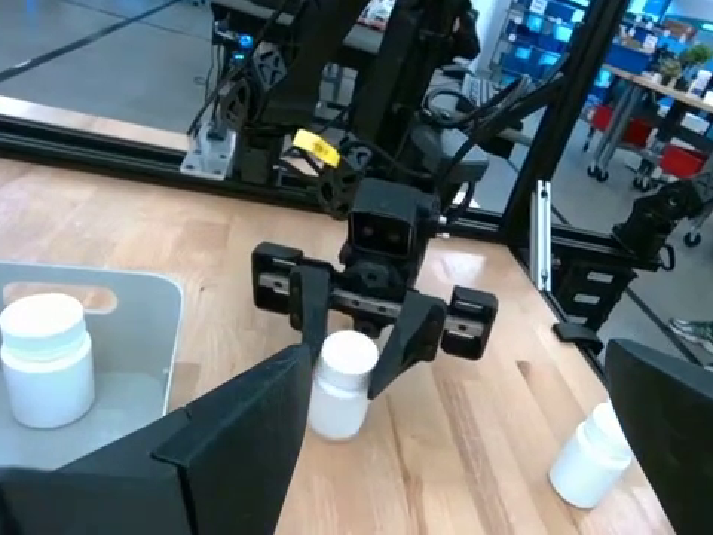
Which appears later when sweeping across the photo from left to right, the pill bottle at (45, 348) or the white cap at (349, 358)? the white cap
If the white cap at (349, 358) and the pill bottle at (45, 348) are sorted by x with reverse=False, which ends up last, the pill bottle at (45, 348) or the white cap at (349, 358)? the white cap
